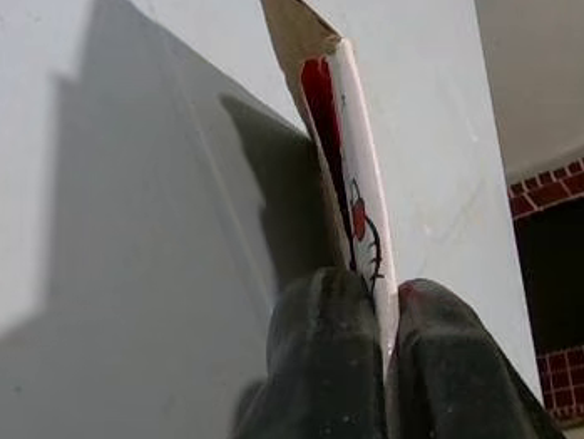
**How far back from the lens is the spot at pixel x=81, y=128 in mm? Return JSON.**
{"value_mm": 122}

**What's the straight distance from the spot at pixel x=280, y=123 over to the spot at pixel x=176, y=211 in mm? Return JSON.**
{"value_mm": 53}

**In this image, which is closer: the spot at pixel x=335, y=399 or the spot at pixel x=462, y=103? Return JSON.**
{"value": "spot at pixel x=335, y=399"}

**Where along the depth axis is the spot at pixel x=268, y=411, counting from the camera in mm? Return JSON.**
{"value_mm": 66}

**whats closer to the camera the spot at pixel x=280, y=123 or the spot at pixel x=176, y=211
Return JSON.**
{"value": "spot at pixel x=176, y=211"}

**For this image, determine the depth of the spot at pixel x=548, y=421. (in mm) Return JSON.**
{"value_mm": 66}

